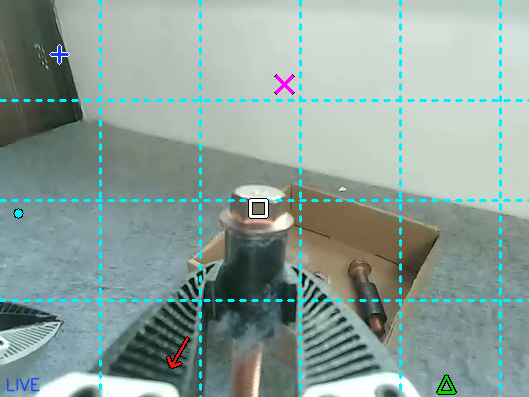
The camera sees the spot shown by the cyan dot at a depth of 0.447 m.
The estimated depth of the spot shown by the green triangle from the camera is 0.254 m.
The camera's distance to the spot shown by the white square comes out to 0.104 m.
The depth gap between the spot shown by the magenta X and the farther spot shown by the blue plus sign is 0.185 m.
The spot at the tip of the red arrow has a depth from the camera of 0.082 m.
